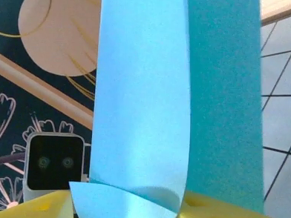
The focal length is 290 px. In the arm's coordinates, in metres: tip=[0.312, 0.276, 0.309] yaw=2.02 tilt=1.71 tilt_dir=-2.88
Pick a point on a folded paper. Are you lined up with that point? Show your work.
Folded paper: at (169, 64)
Spot straight below the gripper: (116, 204)
Offset right in the image ≈ 0.045 m
Offset up in the image ≈ -0.001 m
Image right, in the arm's axes = (cos(yaw), sin(yaw)) = (cos(2.02), sin(2.02)) = (-0.434, 0.901)
Image up, in the arm's axes = (-sin(yaw), cos(yaw)) = (-0.901, -0.434)
Move = offset right × image right + offset up × image up = 0.045 × (-0.434, 0.901) + (-0.001) × (-0.901, -0.434) = (-0.019, 0.041) m
New position = tip + move = (0.312, 0.276) + (-0.019, 0.041) = (0.293, 0.317) m
Distance to move = √((-0.019)² + 0.041²) = 0.045 m
Lined up (within 0.02 m)? 0.045 ≥ 0.02, so no
